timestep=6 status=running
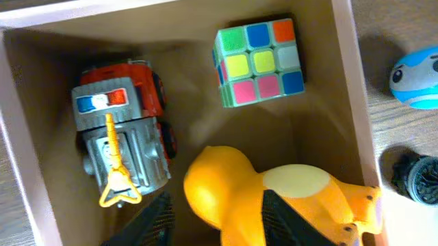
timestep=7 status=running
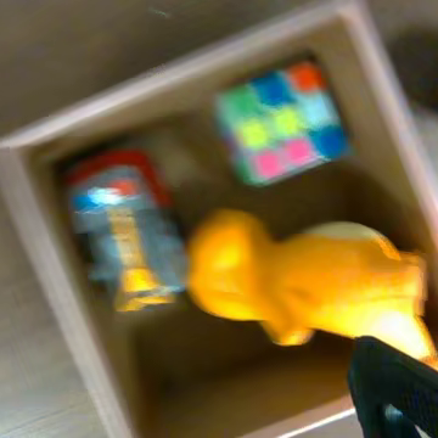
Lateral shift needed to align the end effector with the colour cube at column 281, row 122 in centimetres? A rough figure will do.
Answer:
7 cm to the right
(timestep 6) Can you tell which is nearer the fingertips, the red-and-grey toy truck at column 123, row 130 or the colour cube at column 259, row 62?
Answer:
the red-and-grey toy truck
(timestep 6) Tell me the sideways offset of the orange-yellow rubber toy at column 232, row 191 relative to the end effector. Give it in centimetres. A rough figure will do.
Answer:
1 cm to the right
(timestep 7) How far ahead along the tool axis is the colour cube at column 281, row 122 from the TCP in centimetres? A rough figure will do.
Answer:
approx. 16 cm
